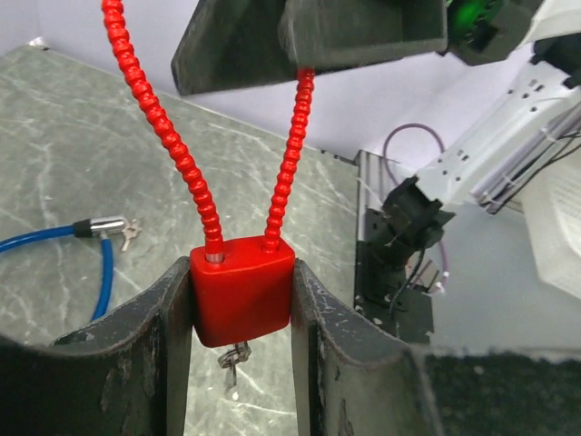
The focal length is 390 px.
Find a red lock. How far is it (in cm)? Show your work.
Position in the image: (242, 286)
Endpoints: (241, 239), (248, 340)
Span in pixels = sqrt((248 - 241)^2 + (340 - 239)^2) = 101 px
True span: about 3.4 cm
Depth = focal length * true span / span in pixels = 390 * 3.4 / 101 = 13.1 cm
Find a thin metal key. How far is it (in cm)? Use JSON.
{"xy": [131, 231], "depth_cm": 53.5}
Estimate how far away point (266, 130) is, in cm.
80.4
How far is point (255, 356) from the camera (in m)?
0.468
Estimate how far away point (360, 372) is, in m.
0.043
